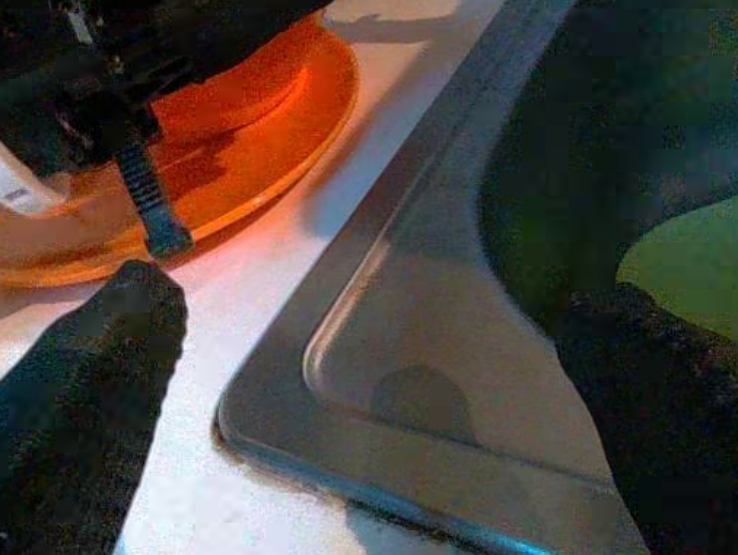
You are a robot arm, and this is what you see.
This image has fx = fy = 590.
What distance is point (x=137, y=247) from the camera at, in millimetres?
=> Around 230 mm.
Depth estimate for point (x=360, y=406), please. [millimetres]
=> Around 150 mm.
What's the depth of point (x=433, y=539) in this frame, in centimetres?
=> Around 12.2 cm.
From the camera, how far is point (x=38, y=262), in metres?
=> Around 0.243 m.
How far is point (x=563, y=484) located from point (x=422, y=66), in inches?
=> Around 9.0 in.
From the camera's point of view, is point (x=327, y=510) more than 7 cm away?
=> Yep.
